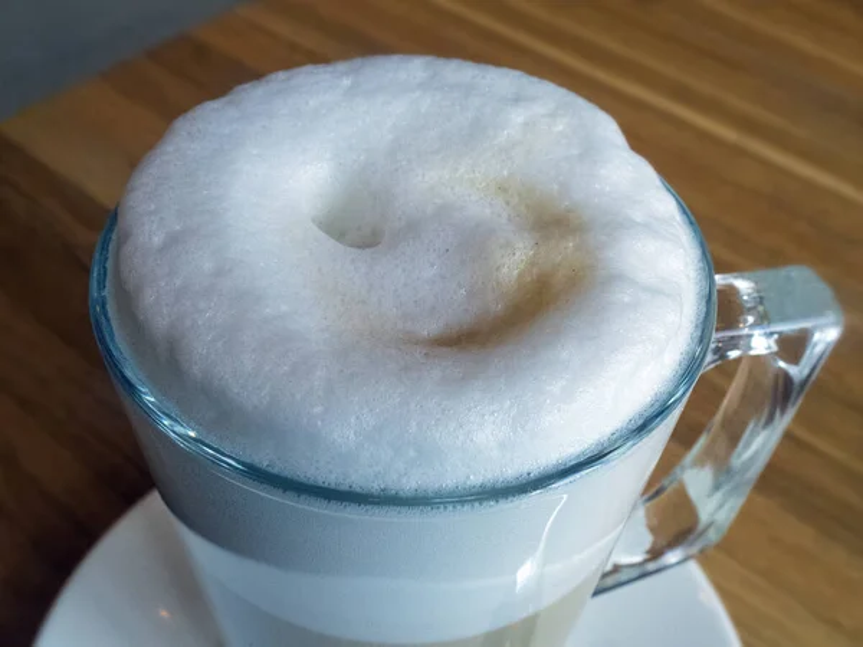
Input: How far into the scene is point (482, 505), counting from the camera?
Output: around 6.8 inches
Input: The mug rim at pixel (335, 495) from the glass handle at pixel (740, 424), distance?
Output: around 3.5 inches
Input: I'm wondering how far point (53, 410) is from point (482, 505).
Output: around 5.6 inches
Input: Looking at this photo, what's the depth of the glass handle?
Output: around 9.3 inches
Input: For point (19, 400) and the mug rim, which is farther from the camera?
Output: point (19, 400)
Input: Tell me the distance from the camera to point (642, 216).
Output: around 7.7 inches
